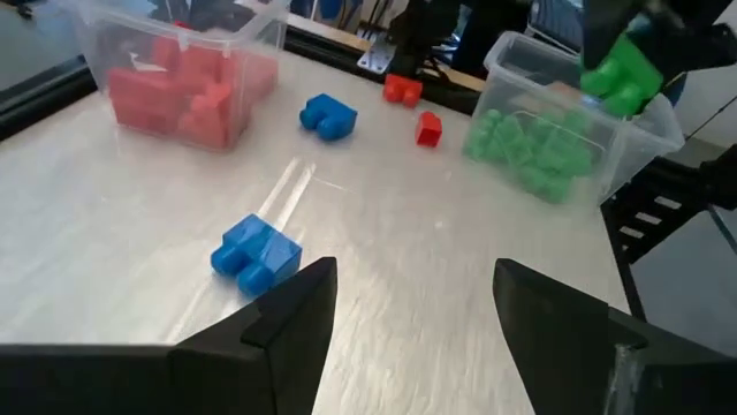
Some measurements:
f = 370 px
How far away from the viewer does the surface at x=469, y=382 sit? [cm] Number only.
33
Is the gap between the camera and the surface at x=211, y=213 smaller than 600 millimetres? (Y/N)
Y
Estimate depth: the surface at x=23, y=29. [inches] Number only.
79
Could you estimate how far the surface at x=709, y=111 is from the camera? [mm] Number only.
2695
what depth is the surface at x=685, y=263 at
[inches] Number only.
81
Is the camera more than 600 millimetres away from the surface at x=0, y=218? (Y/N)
N
